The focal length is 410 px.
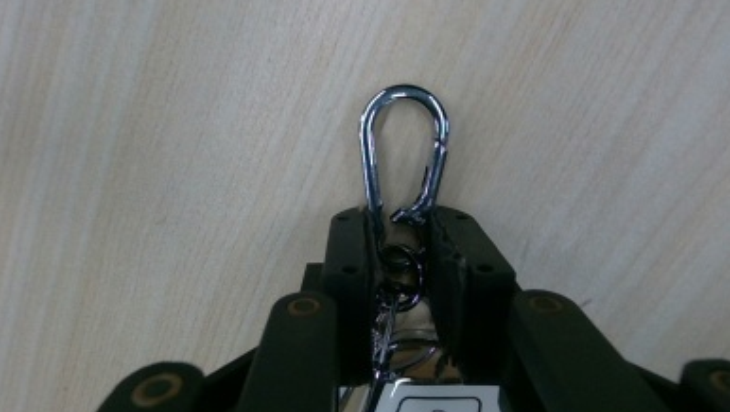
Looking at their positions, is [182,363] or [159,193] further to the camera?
[159,193]

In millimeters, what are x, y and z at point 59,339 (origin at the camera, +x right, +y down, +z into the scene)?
(-97, 42, 129)

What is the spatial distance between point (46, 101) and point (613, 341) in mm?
170

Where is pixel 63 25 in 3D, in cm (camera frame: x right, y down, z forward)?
(-7.8, -4.7, 10.7)

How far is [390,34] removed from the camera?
10.1 centimetres

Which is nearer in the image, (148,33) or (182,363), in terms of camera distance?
(182,363)

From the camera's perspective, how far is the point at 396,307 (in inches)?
3.65

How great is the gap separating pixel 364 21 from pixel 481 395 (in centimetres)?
8.9

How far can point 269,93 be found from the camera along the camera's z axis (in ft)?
0.349

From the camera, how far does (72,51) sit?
10.8 cm

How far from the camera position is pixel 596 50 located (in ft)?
0.321

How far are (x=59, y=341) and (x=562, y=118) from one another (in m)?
0.162

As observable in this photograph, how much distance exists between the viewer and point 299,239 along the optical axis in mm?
114

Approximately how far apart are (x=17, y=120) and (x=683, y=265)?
18.5cm

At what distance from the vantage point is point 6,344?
131mm

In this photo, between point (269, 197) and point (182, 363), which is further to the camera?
point (269, 197)

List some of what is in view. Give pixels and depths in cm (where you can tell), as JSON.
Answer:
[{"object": "small ring", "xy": [401, 269]}, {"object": "silver carabiner", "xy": [405, 155], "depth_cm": 10.3}]

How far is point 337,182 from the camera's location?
0.361ft
